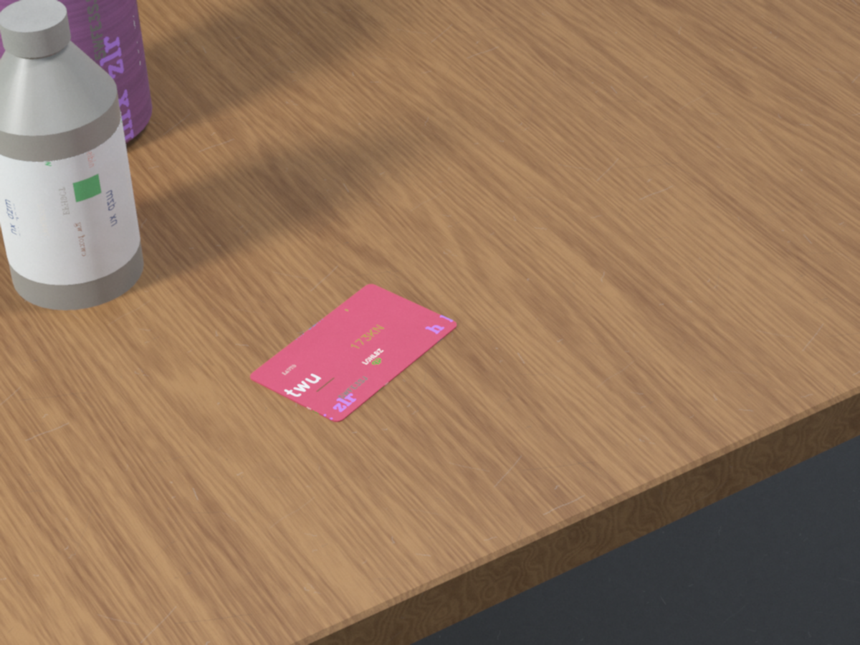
### In three-dimensional space, how far apart are the card at x=353, y=352 and the bottle at x=62, y=167?
Options: 15.5 cm | 7.2 cm
15.5 cm

### i need the depth for the bottle at x=62, y=167
Options: 206.5 cm | 95.6 cm
95.6 cm

### Distance of the card at x=353, y=352 from camera < 62 cm?
Options: No | Yes
No

### Let me know the depth of point x=271, y=370.
Options: 96.2 cm | 139.8 cm | 66.2 cm
96.2 cm

### So how far is point x=90, y=172 from point x=688, y=533?
Options: 128.6 cm | 50.8 cm | 80.8 cm
128.6 cm

